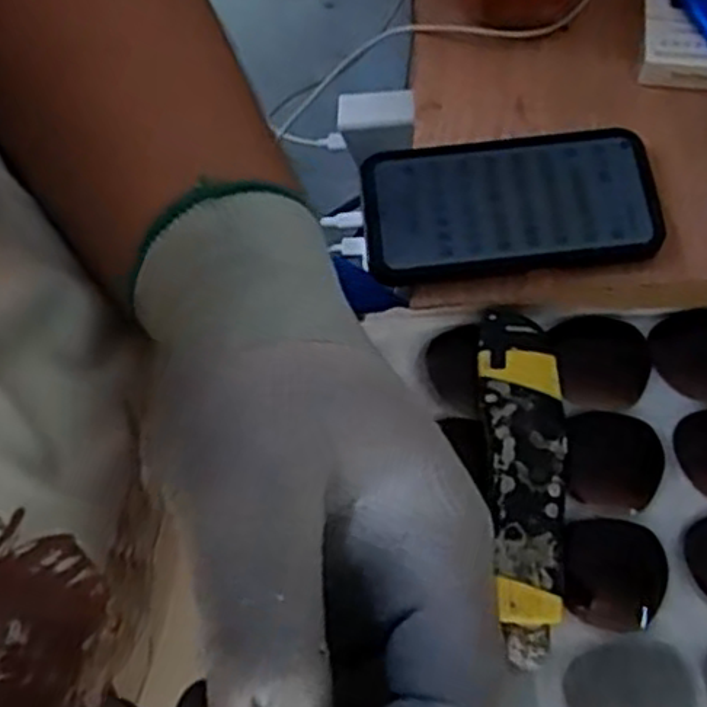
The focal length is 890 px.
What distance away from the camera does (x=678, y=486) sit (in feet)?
1.378

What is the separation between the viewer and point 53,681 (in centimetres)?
25.4

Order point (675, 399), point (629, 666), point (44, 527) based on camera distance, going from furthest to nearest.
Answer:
point (675, 399), point (629, 666), point (44, 527)

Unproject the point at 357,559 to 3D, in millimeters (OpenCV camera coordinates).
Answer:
(1, 44, 197)

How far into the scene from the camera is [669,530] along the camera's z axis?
41.6 cm

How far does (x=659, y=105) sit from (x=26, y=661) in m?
0.459

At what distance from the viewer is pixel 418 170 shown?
1.667ft

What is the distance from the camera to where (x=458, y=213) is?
494 millimetres

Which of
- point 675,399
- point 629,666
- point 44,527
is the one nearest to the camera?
point 44,527

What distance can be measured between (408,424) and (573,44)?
42.9 cm

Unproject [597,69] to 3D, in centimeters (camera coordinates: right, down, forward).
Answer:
(15.6, -18.1, 54.5)

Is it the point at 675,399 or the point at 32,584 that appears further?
the point at 675,399

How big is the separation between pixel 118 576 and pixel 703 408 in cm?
29.8

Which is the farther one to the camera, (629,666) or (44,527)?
(629,666)

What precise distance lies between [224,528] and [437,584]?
0.046 meters

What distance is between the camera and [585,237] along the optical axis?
1.578 feet

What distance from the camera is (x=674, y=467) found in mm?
425

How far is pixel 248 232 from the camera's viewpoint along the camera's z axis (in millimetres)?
239

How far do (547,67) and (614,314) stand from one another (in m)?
0.189

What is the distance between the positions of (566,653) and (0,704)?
24.7 cm

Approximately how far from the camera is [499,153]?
0.503m

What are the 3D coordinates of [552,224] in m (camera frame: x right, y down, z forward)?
(0.111, -0.072, 0.485)
